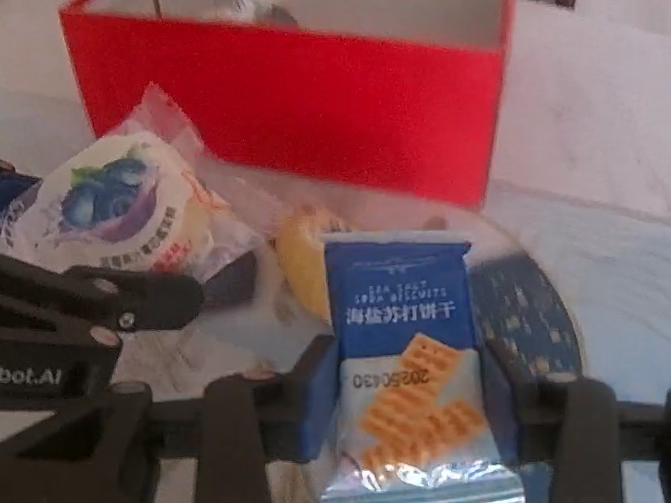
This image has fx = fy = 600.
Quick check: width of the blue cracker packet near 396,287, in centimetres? 3.7 centimetres
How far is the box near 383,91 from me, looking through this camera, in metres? 0.308 metres
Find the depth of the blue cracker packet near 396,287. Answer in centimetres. 15.7 centimetres
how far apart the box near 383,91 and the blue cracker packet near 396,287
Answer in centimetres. 17.3 centimetres
